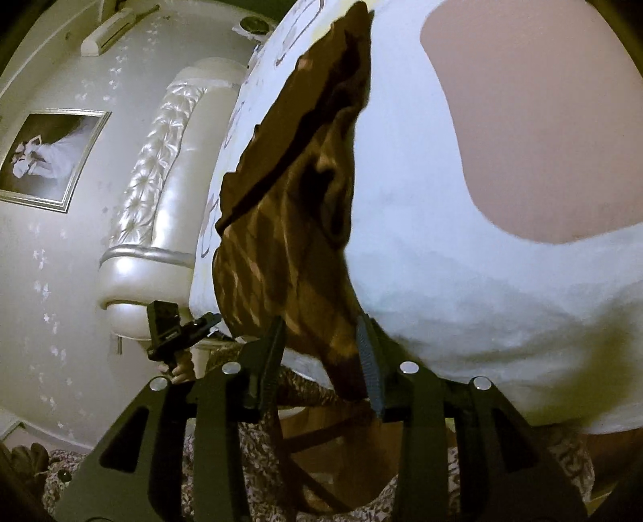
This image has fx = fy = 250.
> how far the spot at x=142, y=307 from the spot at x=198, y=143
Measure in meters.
0.94 meters
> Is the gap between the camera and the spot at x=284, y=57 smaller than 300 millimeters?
No
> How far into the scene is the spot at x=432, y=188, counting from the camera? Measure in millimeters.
108 millimeters
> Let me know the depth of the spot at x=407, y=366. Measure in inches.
3 inches
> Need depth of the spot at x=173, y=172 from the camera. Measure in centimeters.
112 centimeters
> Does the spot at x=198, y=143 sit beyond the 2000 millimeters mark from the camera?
No
